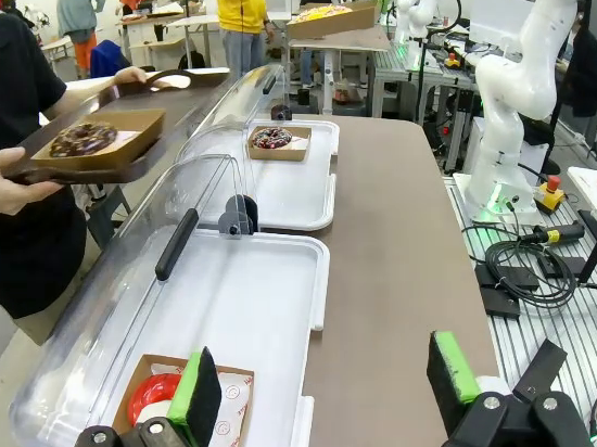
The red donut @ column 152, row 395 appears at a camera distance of 15.3 in.
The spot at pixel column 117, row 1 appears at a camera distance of 151.4 in.
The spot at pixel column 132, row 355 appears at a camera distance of 18.2 in.
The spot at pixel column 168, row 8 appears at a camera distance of 147.6 in.
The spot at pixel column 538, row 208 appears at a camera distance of 39.5 in.
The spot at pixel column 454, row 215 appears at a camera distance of 28.7 in.
